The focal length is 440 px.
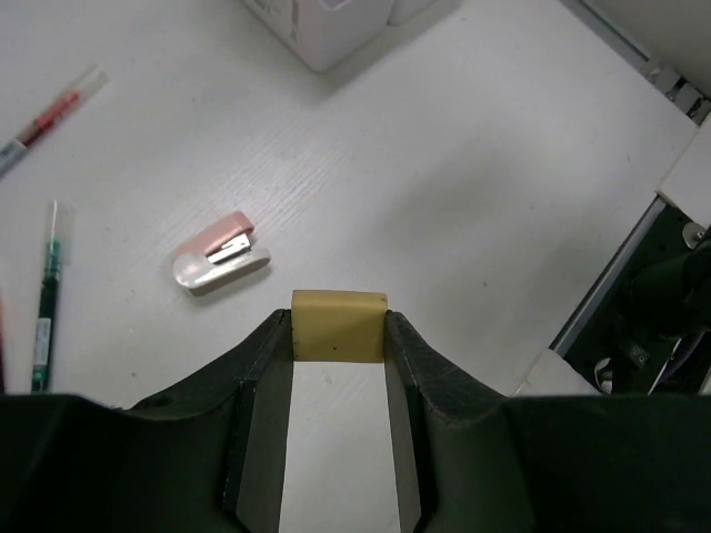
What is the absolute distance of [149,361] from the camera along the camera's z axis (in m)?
0.29

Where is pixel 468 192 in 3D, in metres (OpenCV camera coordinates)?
(0.095, -0.070, 0.378)

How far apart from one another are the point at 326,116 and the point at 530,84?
210mm

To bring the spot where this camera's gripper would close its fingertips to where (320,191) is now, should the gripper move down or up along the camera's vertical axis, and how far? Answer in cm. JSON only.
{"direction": "up", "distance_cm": 8.2}

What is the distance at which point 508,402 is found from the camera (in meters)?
0.04

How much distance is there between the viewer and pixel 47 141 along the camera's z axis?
0.32 meters

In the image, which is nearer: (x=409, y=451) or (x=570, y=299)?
(x=409, y=451)

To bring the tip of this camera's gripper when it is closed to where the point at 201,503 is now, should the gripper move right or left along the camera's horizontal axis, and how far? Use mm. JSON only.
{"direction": "left", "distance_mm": 18}

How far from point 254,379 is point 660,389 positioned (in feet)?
1.31

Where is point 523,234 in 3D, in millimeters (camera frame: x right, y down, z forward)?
(144, -33, 377)

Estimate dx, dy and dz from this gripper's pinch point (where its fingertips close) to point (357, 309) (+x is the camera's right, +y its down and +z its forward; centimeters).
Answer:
(0.5, -0.4, -0.9)

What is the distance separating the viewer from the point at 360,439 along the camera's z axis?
308 mm

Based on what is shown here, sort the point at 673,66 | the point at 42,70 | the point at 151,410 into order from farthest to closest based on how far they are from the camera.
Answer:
the point at 673,66, the point at 42,70, the point at 151,410

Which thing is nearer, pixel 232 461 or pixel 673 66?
pixel 232 461

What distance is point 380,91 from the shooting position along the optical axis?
1.268 feet

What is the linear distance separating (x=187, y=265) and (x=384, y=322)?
19.8cm

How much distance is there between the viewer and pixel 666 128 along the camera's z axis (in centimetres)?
44.4

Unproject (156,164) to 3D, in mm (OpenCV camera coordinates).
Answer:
(-155, -82, 330)

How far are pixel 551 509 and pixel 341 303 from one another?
0.11 meters

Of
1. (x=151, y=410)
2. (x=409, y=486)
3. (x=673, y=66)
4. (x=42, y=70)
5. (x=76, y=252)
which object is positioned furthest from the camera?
(x=673, y=66)

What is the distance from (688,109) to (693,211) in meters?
0.14

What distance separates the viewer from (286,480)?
0.29m

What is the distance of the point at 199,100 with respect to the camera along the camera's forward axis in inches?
13.80

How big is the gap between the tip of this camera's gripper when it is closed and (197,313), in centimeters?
19.3

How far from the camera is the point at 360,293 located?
14.6 cm

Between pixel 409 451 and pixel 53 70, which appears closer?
pixel 409 451

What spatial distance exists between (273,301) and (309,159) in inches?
4.78
